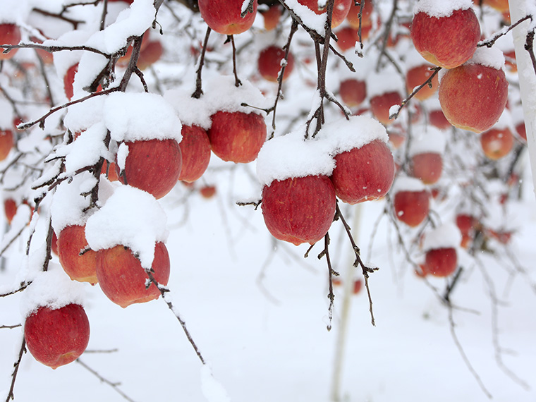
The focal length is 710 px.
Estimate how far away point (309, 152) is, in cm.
81.6
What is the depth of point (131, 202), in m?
0.732
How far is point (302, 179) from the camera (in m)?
0.803
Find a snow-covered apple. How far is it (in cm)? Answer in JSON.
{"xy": [475, 92], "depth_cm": 88.4}
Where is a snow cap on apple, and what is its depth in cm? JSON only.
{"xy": [128, 223], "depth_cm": 73.1}
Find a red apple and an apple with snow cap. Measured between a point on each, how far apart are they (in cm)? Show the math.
Red apple: pixel (299, 208), depth ≈ 79.6 cm
Apple with snow cap: pixel (296, 187), depth ≈ 80.5 cm
Gap across the image ≈ 2.3 cm
Depth gap = 80.5 - 79.6 = 0.9 cm
Distance = √(gap across the image² + depth gap²) = √(2.3² + 0.9²) = 2.5 cm
